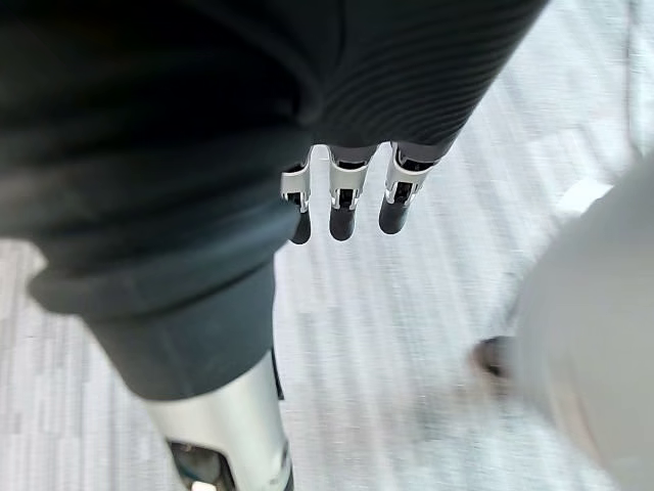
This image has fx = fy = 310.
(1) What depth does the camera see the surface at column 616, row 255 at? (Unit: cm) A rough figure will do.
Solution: 15 centimetres
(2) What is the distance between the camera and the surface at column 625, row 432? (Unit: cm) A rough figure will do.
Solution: 15 centimetres
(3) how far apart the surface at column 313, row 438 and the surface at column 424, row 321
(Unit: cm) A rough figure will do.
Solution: 31 centimetres
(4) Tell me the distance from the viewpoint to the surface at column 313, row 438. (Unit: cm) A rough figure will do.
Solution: 59 centimetres
